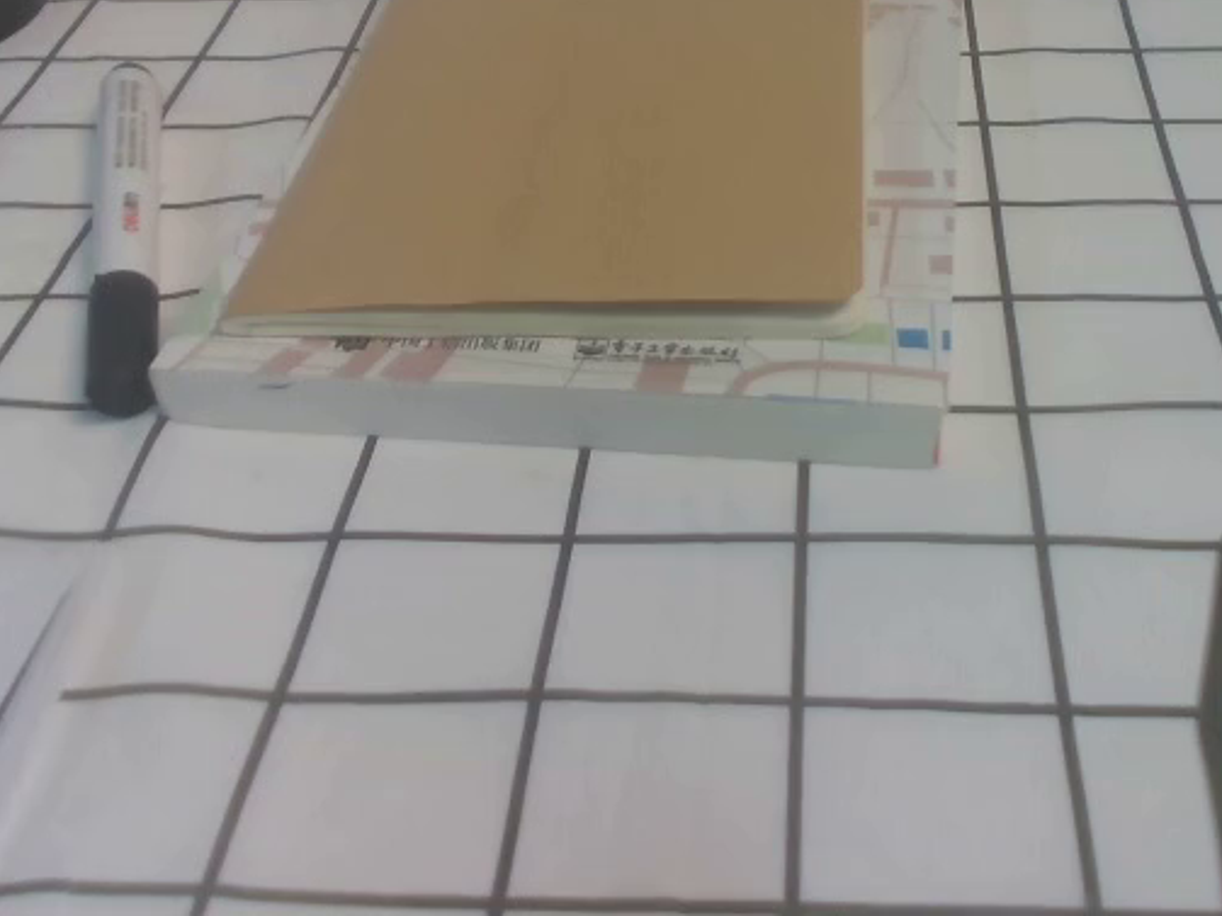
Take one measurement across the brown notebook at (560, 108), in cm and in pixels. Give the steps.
Actual size ≈ 14.0 cm
Opposite edges: (334, 108), (861, 108)
Size in pixels = 861 − 334 = 527 px
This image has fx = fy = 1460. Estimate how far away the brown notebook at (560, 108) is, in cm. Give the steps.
Distance from the camera = focal length × actual size / size in pixels = 1460 × 14.0 / 527 = 38.8 cm
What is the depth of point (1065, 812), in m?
0.25
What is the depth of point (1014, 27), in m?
0.45
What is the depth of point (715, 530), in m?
0.30
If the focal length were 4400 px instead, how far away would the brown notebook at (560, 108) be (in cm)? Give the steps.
Distance from the camera = focal length × actual size / size in pixels = 4400 × 14.0 / 527 = 116.9 cm
